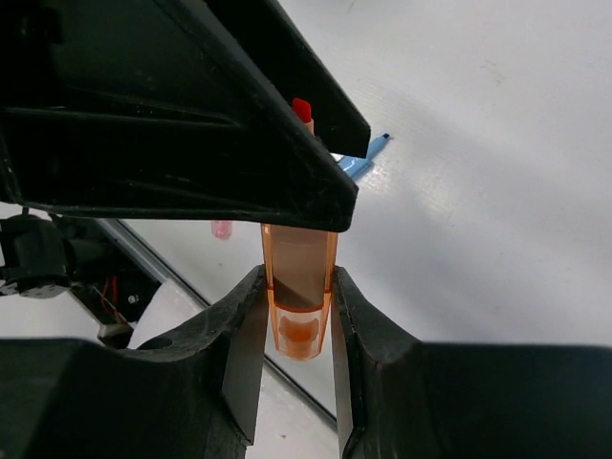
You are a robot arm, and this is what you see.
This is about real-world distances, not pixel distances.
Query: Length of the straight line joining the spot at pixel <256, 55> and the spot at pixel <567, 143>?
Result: around 33.1 cm
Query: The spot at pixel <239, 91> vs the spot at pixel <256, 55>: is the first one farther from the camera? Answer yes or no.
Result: no
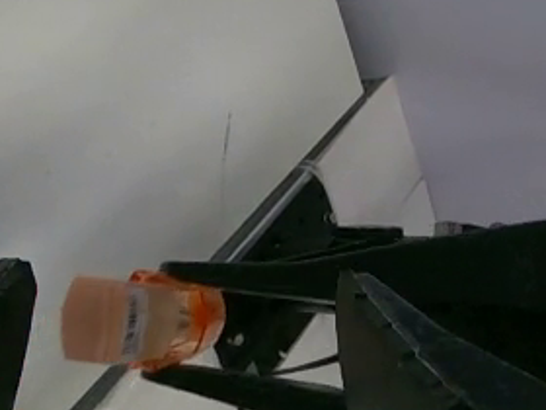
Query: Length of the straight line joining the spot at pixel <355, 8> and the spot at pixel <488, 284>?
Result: around 67.4 cm
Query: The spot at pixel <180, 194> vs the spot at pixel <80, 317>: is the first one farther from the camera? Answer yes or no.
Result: yes
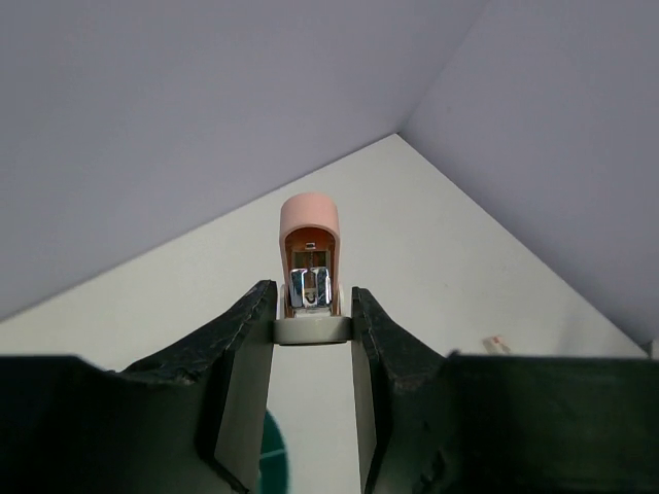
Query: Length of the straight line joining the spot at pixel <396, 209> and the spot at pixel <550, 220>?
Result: around 36.4 cm
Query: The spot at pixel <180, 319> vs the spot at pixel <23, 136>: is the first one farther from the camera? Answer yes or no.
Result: yes
